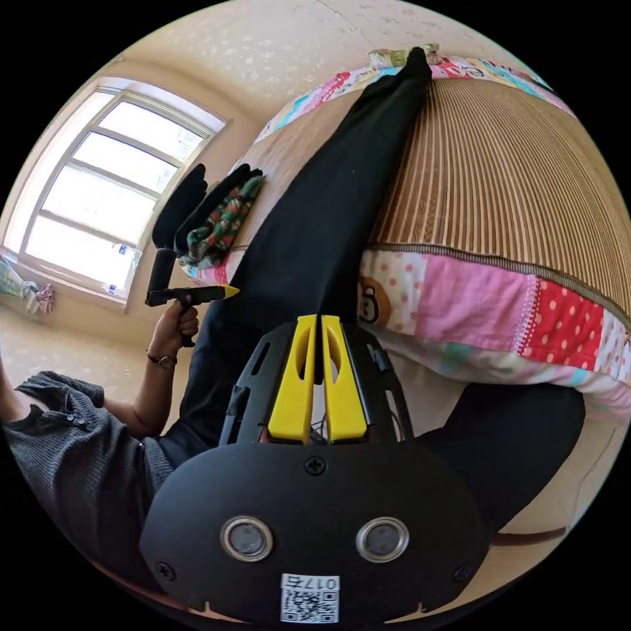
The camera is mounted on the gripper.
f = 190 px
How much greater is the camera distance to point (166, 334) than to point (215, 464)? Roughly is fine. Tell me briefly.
Roughly 24 cm farther from the camera.

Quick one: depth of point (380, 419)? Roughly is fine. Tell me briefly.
Estimated at 6 cm.

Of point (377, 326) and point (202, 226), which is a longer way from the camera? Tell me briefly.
Point (202, 226), by depth.

